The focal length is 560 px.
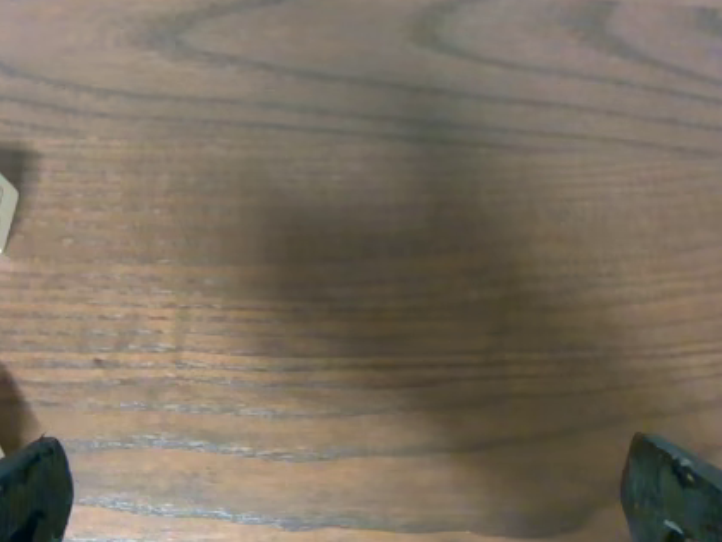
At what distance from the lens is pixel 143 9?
0.912 feet

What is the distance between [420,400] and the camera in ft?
0.785

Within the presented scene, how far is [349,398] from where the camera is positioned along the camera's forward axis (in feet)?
0.772

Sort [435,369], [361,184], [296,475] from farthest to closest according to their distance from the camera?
[361,184] > [435,369] > [296,475]

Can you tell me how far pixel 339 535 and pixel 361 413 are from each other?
0.048 meters

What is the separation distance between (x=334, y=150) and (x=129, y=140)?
9.6 cm

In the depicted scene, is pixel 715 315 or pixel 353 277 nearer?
pixel 353 277

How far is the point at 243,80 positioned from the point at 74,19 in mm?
89

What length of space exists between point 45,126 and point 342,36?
152 mm

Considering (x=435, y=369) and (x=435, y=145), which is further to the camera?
(x=435, y=145)

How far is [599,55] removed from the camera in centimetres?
30.9

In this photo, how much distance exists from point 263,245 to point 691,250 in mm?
209

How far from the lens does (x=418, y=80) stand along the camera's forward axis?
28.8cm

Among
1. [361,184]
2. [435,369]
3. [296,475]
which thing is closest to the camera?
[296,475]

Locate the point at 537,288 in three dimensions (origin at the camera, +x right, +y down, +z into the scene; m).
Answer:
(0.081, 0.008, 0.263)

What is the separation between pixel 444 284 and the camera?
0.843ft

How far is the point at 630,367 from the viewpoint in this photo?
0.845 ft

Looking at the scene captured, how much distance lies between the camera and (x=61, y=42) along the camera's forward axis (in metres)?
0.266

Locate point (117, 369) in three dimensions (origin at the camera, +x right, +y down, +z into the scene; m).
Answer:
(-0.101, 0.041, 0.225)

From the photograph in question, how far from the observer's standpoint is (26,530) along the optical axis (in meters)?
0.080

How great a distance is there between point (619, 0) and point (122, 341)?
321mm

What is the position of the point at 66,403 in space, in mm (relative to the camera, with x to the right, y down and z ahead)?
(-119, 54, 218)
